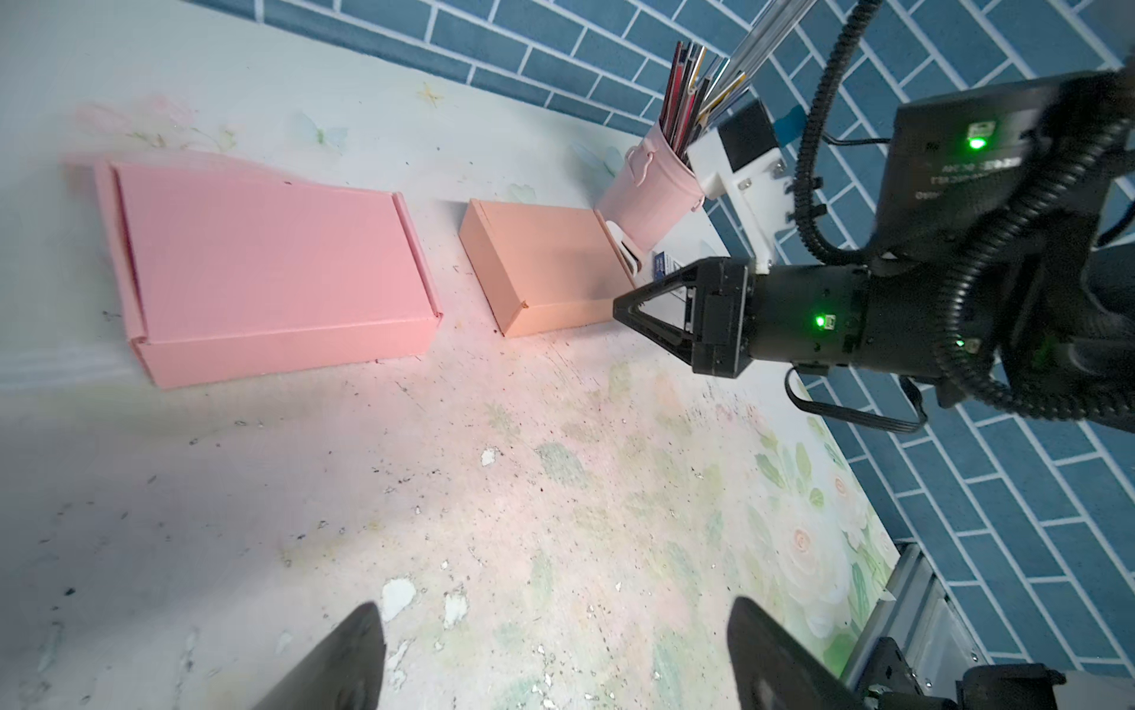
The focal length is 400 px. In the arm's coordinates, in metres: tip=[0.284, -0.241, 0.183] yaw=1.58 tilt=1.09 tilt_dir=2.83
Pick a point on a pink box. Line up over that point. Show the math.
Pink box: pixel (269, 264)
Where the gripper would land: (385, 632)
Gap right in the picture ≈ -0.106 m
Gap up in the picture ≈ 0.170 m
Picture right, in the arm's axes = (cos(yaw), sin(yaw)) = (cos(1.58), sin(1.58)) = (-0.009, 1.000)
Picture up, in the arm's axes = (-sin(yaw), cos(yaw)) = (-1.000, -0.009)
Move = gap right × picture right + gap up × picture up = -0.106 × (-0.009, 1.000) + 0.170 × (-1.000, -0.009) = (-0.169, -0.108) m
Goal = tip + move = (0.284, -0.241) + (-0.169, -0.108) = (0.115, -0.349) m
Distance to move = √((-0.169)² + (-0.108)²) = 0.201 m
Already lined up (within 0.02 m)? 0.201 ≥ 0.02, so no
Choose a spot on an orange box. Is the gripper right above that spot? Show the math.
Orange box: pixel (553, 270)
Where the gripper would land: (385, 632)
Gap right in the picture ≈ 0.081 m
Gap up in the picture ≈ 0.260 m
Picture right, in the arm's axes = (cos(yaw), sin(yaw)) = (cos(1.58), sin(1.58)) = (-0.009, 1.000)
Picture up, in the arm's axes = (-sin(yaw), cos(yaw)) = (-1.000, -0.009)
Move = gap right × picture right + gap up × picture up = 0.081 × (-0.009, 1.000) + 0.260 × (-1.000, -0.009) = (-0.261, 0.079) m
Goal = tip + move = (0.284, -0.241) + (-0.261, 0.079) = (0.023, -0.162) m
Distance to move = √((-0.261)² + 0.079²) = 0.273 m
Lined up (within 0.02 m)? 0.273 ≥ 0.02, so no
